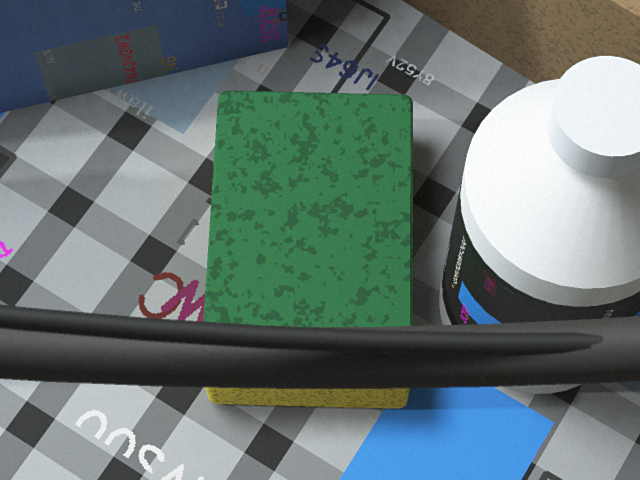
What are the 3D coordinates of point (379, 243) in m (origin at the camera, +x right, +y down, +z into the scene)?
(0.020, 0.001, 0.470)

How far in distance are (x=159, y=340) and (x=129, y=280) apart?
306 millimetres

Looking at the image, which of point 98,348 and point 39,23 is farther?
point 39,23

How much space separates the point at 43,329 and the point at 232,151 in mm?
290

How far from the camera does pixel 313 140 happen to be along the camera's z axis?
0.486m

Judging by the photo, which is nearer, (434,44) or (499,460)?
(499,460)

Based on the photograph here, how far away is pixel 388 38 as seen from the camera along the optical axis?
0.542 metres

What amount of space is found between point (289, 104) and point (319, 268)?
2.53 inches

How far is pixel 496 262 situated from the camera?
0.401 meters

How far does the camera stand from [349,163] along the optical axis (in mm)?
482

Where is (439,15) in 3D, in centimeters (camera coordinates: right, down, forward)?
(4.7, -8.8, 53.9)

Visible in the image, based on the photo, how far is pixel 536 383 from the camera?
0.201 meters

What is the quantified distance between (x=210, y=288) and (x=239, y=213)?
0.029 metres

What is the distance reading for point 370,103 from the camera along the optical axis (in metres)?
0.492

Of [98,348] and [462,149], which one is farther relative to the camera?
[462,149]

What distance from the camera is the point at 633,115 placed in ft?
1.181

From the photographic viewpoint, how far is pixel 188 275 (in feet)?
1.649
